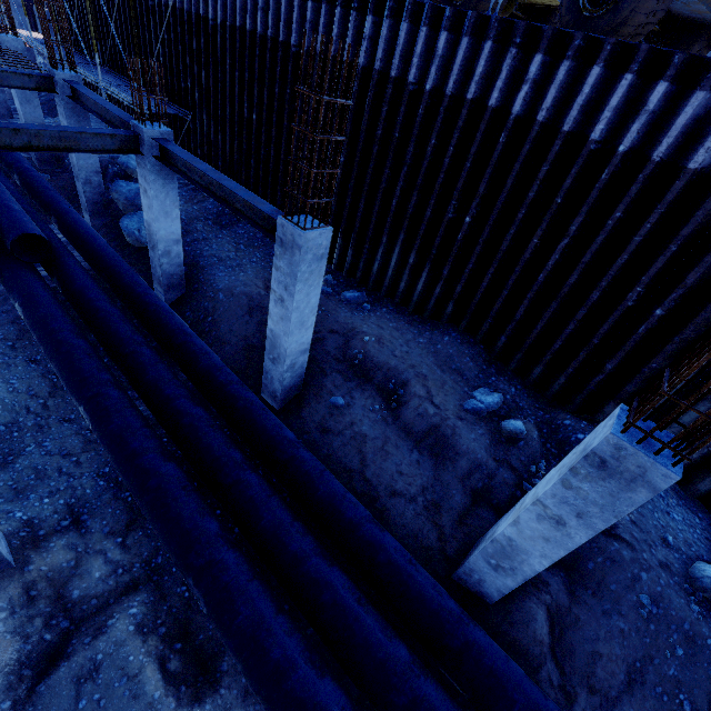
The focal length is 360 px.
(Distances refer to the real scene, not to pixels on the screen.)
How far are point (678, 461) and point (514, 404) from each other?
4.76 metres

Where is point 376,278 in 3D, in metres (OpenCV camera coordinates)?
(0.60, -2.24, 10.31)

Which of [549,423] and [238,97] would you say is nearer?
[549,423]

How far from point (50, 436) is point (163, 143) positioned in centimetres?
627

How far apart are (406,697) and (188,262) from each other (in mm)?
11110

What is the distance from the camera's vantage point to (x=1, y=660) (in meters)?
3.99

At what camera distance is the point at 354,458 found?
22.5 feet

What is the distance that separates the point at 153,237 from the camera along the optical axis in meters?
8.78

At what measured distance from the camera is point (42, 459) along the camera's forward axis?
6.52 m

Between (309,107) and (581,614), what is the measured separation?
12.4 meters

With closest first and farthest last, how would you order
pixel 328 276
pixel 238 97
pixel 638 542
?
1. pixel 638 542
2. pixel 328 276
3. pixel 238 97

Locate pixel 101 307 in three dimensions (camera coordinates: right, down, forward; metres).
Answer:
(-5.07, -0.96, 7.10)

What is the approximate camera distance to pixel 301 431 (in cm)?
724

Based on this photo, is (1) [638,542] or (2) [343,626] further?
(1) [638,542]

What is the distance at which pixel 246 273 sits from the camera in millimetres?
10430

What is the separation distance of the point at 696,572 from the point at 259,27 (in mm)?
15486

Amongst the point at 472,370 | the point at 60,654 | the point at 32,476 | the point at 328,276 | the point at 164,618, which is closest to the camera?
the point at 60,654

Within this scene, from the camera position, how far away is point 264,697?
3609 millimetres

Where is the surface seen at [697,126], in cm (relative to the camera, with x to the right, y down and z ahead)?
(511, -343, 532)

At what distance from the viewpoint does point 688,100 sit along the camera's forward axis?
521 centimetres

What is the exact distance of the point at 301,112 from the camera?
32.9 ft

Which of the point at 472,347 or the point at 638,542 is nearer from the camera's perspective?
the point at 638,542

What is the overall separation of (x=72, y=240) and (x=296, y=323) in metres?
7.09
